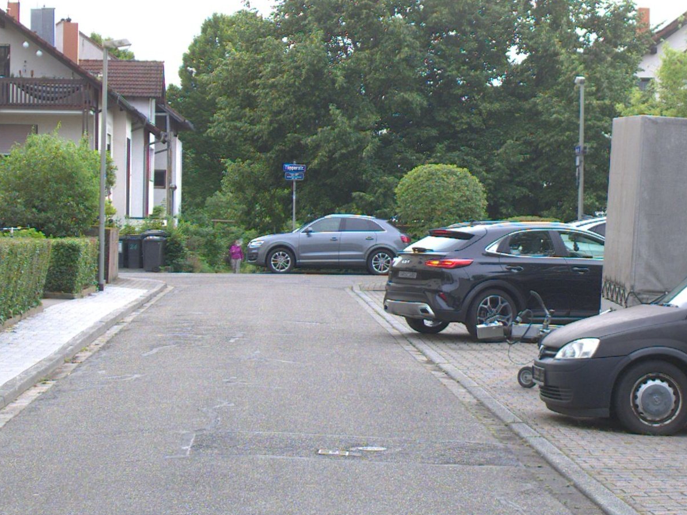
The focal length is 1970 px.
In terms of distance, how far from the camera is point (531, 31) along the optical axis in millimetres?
55028

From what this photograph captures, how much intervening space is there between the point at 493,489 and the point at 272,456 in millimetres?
1679

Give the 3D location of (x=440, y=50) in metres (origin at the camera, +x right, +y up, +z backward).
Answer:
(2.70, 5.76, -55.30)

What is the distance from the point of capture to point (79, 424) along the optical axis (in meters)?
14.3

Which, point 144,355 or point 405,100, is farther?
point 405,100

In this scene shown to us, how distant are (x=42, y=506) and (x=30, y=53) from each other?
5913 cm

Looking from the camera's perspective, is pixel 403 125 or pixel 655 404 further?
pixel 403 125

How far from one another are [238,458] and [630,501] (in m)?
2.64

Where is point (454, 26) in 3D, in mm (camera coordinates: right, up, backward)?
(3242, 6679, -57555)

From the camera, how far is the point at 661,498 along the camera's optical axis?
10961 millimetres

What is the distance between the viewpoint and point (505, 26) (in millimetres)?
55525

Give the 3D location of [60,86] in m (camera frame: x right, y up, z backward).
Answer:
(-9.71, 5.84, -67.39)

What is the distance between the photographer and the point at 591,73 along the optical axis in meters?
53.1

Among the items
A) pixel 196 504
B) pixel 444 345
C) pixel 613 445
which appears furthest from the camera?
pixel 444 345

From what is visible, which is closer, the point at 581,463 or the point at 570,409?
the point at 581,463

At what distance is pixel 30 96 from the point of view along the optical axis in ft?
224

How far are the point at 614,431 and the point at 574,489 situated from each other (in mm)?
3469

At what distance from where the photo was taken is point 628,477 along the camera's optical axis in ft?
38.9

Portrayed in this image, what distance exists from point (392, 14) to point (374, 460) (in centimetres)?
4271

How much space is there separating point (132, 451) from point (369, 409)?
326 cm

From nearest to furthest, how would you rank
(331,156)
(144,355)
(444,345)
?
(144,355) < (444,345) < (331,156)

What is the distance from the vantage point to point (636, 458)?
12861 millimetres

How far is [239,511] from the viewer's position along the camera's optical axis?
10.0m
